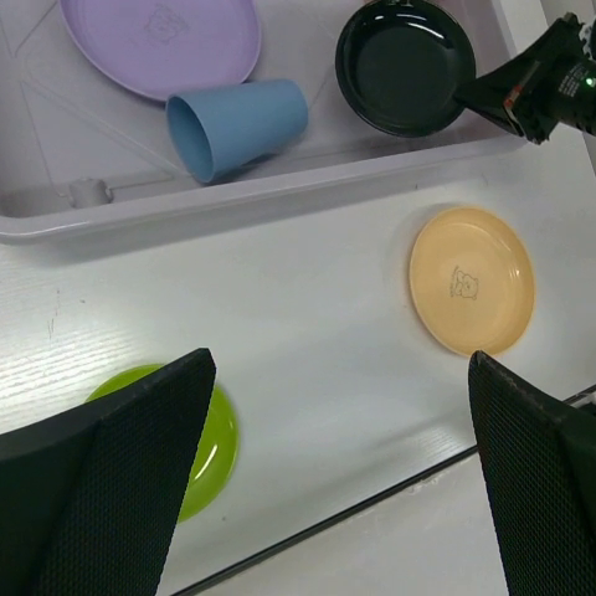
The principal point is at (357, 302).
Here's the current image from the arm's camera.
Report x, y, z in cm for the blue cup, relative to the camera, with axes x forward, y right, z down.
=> (46.0, -12.6, -16.6)
